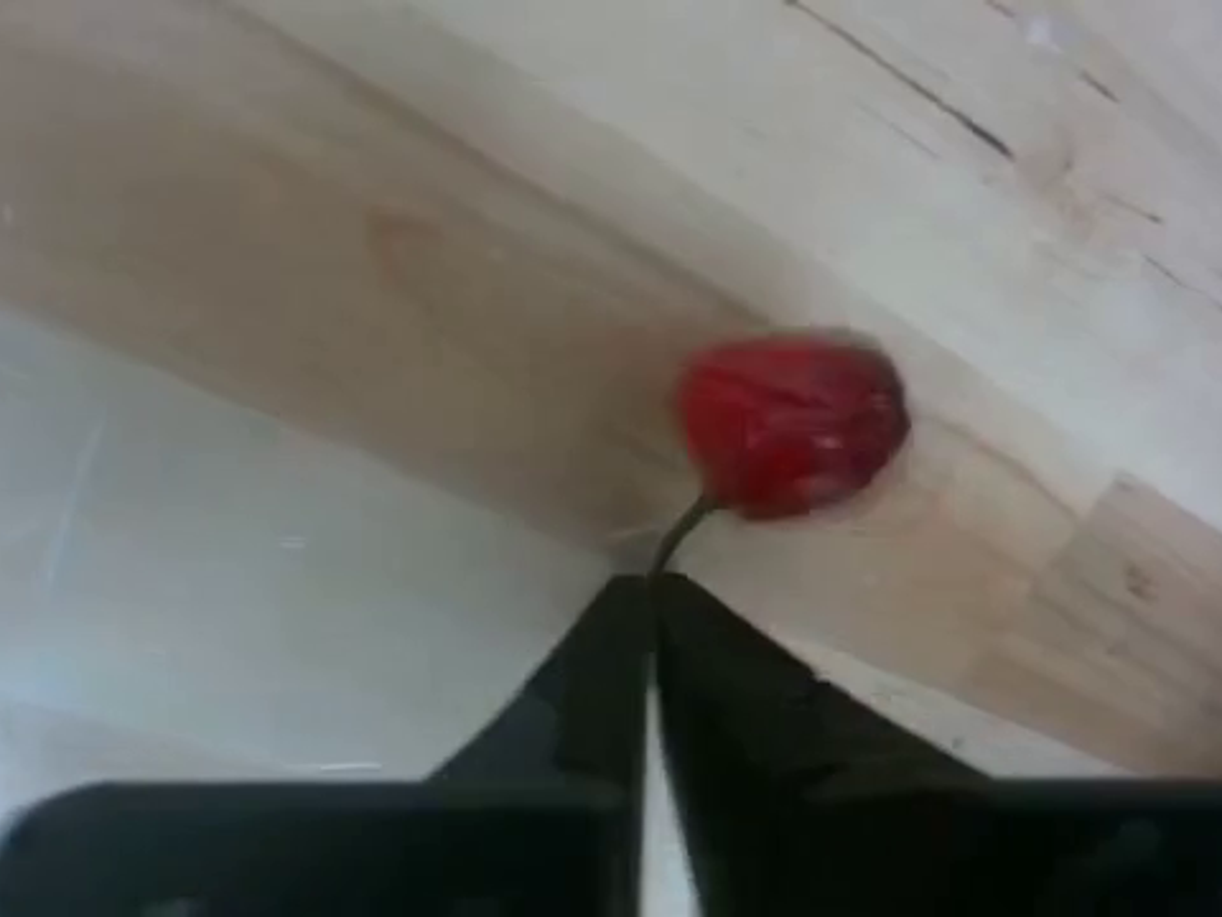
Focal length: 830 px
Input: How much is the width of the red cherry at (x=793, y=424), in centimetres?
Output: 2.7
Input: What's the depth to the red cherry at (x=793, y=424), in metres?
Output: 0.095
